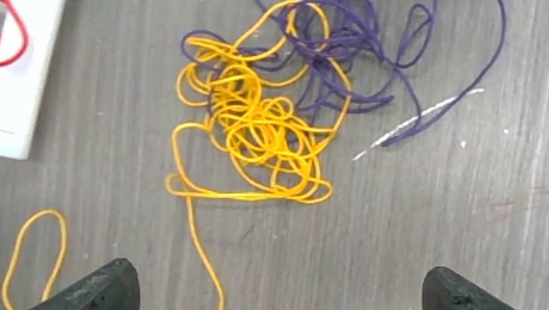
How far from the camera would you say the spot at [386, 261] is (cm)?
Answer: 34
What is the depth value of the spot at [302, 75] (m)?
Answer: 0.36
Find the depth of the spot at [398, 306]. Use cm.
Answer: 34
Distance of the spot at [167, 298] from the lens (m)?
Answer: 0.38
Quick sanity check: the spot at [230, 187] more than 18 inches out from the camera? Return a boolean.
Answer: false
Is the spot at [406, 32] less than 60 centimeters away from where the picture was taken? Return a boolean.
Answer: true
